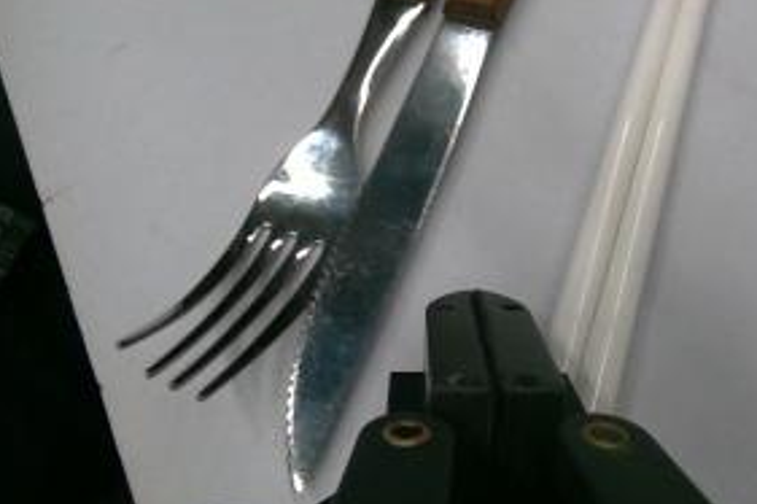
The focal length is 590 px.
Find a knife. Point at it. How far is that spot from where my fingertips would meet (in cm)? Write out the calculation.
Where the fingertips would meet: at (458, 328), depth ~ 11.2 cm
Knife: at (367, 260), depth ~ 12.0 cm
Ahead = object depth - fingertip depth = 12.0 - 11.2 = 0.8 cm
Right of the fingertips ~ -1.8 cm
Down from the fingertips ~ -1.3 cm
Distance = sqrt(ahead**2 + right**2 + down**2) = sqrt(0.8**2 + (-1.8)**2 + (-1.3)**2) = 2.4 cm
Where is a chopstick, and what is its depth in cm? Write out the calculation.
Location: (599, 295)
Edges: (598, 177), (664, 193)
Span in the image = sqrt((664 - 598)**2 + (193 - 177)**2) = 68 px
True span ~ 1.3 cm
Distance = focal length * true span / span in the image = 590 * 1.3 / 68 = 11.3 cm
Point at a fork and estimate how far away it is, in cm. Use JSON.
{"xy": [303, 208], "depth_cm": 12.7}
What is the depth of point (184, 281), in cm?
12.6
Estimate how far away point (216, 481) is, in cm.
11.0
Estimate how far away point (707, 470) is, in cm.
10.0
